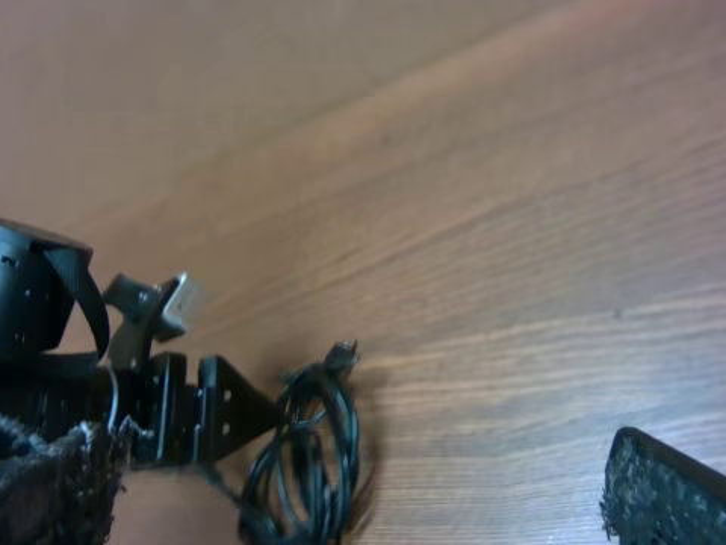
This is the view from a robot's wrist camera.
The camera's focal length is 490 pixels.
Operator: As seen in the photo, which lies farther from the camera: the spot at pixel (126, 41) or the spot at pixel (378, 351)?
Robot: the spot at pixel (126, 41)
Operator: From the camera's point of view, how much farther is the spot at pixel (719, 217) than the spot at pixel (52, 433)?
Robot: ~6.8 centimeters
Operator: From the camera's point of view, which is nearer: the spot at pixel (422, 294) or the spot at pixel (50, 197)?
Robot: the spot at pixel (422, 294)
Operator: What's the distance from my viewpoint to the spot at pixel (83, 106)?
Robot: ~68.0 centimeters
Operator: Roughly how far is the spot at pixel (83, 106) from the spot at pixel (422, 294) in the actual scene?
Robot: ~56.4 centimeters
